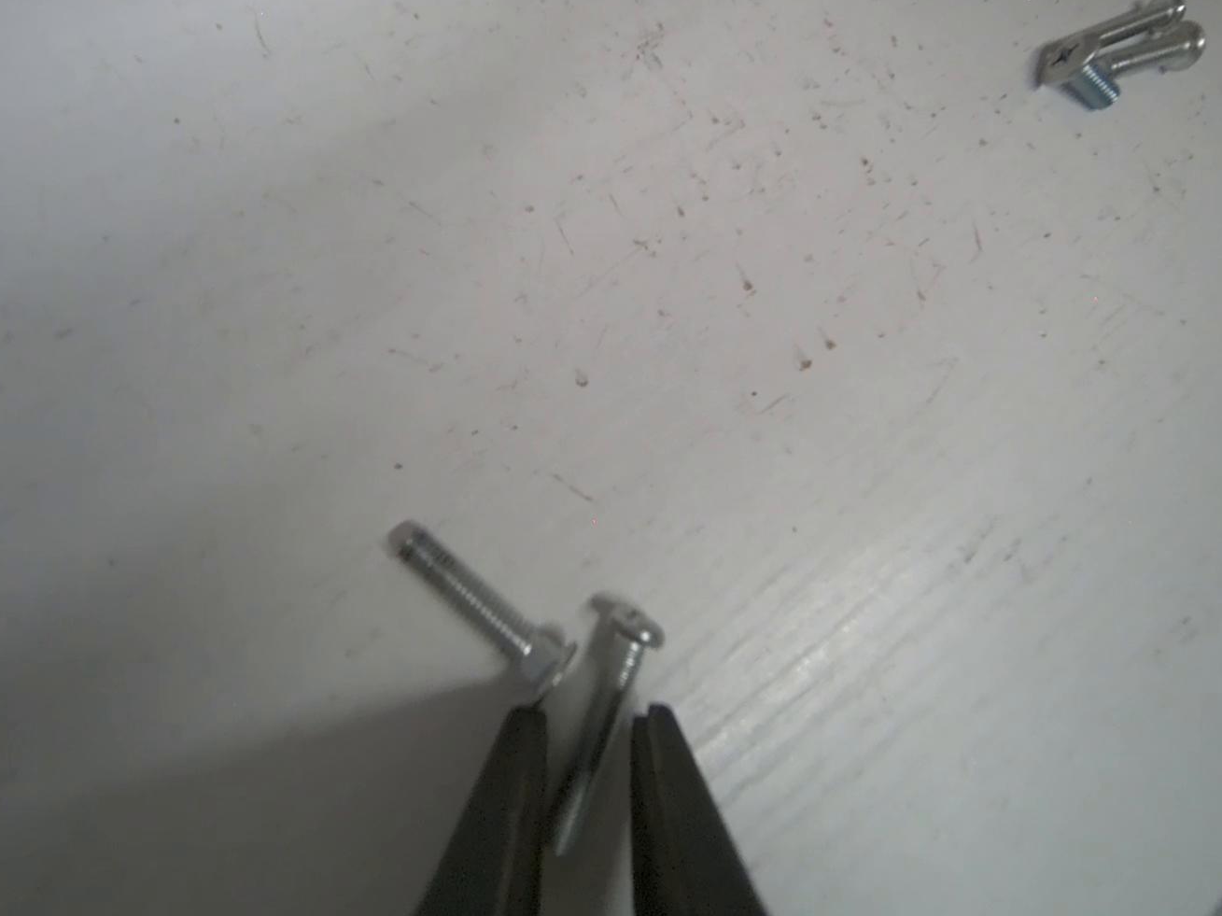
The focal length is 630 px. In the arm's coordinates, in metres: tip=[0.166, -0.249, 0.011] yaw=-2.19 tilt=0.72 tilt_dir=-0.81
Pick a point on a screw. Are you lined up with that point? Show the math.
Screw: pixel (540, 649)
Spot straight below the gripper: (589, 721)
Offset right in the image ≈ -0.008 m
Offset up in the image ≈ 0.010 m
Image right, in the arm's axes = (cos(yaw), sin(yaw)) = (cos(-2.19), sin(-2.19)) = (-0.580, -0.814)
Image up, in the arm's axes = (-sin(yaw), cos(yaw)) = (0.814, -0.580)
Move = offset right · image right + offset up · image up = -0.008 · (-0.580, -0.814) + 0.010 · (0.814, -0.580) = (0.013, 0.001) m
New position = tip + move = (0.166, -0.249) + (0.013, 0.001) = (0.179, -0.248) m
Length of the move = √(0.013² + 0.001²) = 0.013 m
Lined up (within 0.02 m)? 0.013 < 0.02, so yes
